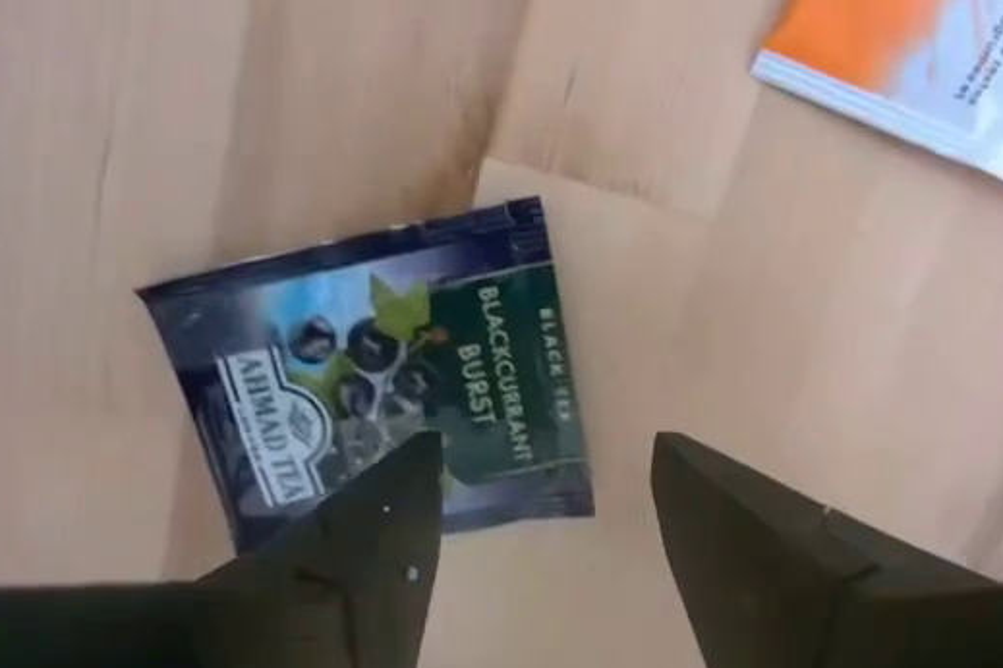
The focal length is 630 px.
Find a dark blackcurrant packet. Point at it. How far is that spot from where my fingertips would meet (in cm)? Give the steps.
Where the fingertips would meet: pixel (560, 456), depth ≈ 10.9 cm
Dark blackcurrant packet: pixel (358, 340), depth ≈ 11.6 cm
Ahead = object depth - fingertip depth = 11.6 - 10.9 = 0.7 cm
Right of the fingertips ≈ -3.7 cm
Down from the fingertips ≈ -2.0 cm
Distance = sqrt(ahead^2 + right^2 + down^2) = sqrt(0.7^2 + (-3.7)^2 + (-2.0)^2) = 4.3 cm
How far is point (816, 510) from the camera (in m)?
0.08
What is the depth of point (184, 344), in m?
0.12
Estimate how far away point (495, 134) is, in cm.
11.6
